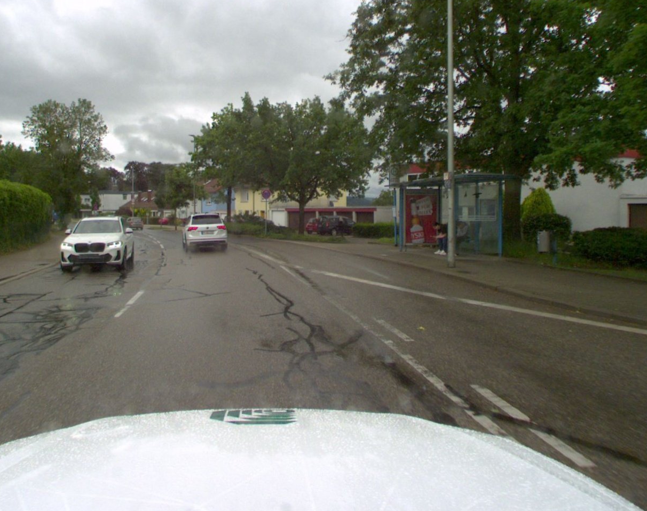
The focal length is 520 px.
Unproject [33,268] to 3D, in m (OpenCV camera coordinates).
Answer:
(-9.43, 0.43, 15.64)

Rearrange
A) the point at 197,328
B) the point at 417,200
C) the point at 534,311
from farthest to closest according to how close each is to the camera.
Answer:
the point at 417,200
the point at 534,311
the point at 197,328

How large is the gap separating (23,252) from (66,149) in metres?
25.0

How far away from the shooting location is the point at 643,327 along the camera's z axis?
711cm

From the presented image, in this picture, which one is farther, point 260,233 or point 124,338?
point 260,233

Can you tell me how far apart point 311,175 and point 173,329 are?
98.9ft

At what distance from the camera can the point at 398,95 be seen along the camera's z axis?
16.3m

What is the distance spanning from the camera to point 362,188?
3750cm

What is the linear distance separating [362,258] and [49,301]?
33.1ft

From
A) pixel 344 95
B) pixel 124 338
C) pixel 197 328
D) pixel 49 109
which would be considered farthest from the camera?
pixel 49 109

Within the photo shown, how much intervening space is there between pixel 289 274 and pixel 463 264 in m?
4.36

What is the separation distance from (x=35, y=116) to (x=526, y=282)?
4508 centimetres

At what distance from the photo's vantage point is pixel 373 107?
17.9 meters

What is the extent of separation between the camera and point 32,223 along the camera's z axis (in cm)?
2594

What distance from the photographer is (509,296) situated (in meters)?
9.57

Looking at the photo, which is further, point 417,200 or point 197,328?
point 417,200

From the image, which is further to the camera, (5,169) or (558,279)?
(5,169)

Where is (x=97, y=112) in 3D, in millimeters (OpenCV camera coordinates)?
(-21421, -13262, 45313)

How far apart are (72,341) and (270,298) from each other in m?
3.89

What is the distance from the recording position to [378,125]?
1858 centimetres

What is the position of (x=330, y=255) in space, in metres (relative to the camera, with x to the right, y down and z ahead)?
(0.10, -0.05, 18.58)

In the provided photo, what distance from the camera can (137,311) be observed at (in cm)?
831

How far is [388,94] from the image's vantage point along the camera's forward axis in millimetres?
18377
